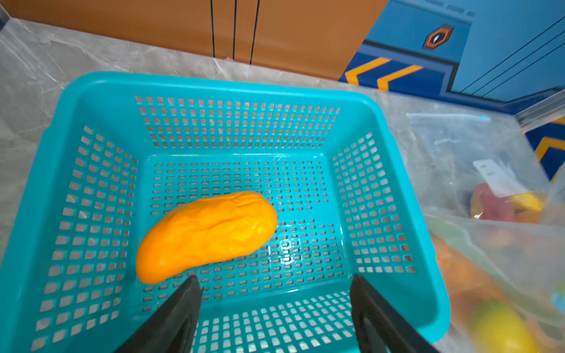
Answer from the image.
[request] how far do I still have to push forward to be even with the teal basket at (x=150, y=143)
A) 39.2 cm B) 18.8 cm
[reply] B
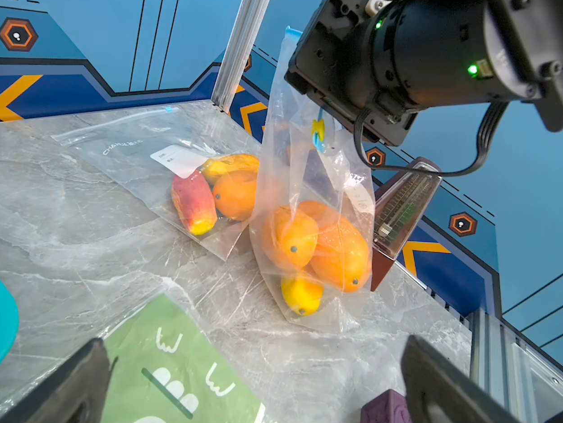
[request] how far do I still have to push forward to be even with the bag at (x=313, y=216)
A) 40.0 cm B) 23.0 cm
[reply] B
